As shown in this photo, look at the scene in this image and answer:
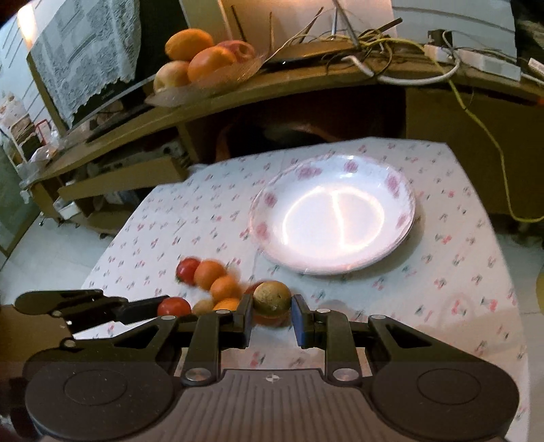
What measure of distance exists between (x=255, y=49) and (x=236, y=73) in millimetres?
253

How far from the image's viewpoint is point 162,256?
1.069 feet

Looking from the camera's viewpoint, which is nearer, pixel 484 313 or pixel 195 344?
pixel 195 344

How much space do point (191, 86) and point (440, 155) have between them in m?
0.392

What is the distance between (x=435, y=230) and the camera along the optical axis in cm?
22.8

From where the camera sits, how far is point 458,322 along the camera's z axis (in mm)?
160

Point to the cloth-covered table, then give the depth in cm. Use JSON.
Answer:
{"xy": [442, 257], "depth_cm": 20.5}

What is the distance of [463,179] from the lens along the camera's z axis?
0.258m

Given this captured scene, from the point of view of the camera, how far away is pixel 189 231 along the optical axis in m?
0.346

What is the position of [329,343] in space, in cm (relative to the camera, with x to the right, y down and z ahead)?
(1.7, 3.2, 7.3)

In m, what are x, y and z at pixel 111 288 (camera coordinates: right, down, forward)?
(-0.239, 0.071, 0.310)

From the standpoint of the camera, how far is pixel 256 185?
376 mm

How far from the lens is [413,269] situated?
0.210m

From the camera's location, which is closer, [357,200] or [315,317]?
[315,317]

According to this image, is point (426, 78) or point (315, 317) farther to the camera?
point (426, 78)

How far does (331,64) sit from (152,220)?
1.329 ft

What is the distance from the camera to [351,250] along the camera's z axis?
24.1 cm

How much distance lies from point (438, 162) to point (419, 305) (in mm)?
226

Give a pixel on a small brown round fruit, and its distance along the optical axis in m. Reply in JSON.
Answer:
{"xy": [272, 297], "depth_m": 0.129}
